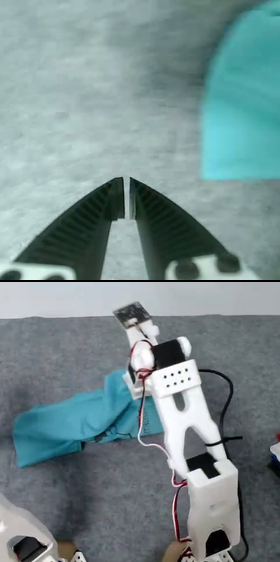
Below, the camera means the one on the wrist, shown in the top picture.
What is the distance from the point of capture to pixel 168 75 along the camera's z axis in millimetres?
168

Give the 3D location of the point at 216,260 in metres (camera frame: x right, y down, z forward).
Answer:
(0.022, 0.035, 0.076)

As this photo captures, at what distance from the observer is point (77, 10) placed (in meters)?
0.153

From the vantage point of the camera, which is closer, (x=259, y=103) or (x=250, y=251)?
(x=259, y=103)

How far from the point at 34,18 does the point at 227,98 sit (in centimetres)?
12.8

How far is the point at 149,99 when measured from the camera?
0.174m

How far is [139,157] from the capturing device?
0.190m

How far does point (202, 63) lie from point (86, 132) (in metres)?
0.089

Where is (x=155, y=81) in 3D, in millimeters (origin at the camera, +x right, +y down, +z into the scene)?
(10, -37, 169)

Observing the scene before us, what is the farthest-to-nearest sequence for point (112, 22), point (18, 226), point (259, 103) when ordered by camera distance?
1. point (18, 226)
2. point (259, 103)
3. point (112, 22)

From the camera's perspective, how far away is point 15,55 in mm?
162

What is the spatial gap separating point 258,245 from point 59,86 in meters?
0.204

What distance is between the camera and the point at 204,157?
19.1 cm

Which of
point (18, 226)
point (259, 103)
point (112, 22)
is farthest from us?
point (18, 226)

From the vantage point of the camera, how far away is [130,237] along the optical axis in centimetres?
21.7

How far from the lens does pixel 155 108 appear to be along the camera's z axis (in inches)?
6.93

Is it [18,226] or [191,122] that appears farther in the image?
[18,226]

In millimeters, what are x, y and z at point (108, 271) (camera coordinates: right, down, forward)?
(-28, 115, 231)

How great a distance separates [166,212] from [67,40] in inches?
4.63

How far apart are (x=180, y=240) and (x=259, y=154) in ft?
0.419

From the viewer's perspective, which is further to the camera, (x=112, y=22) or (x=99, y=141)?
(x=99, y=141)

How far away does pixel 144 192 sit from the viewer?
0.121 m
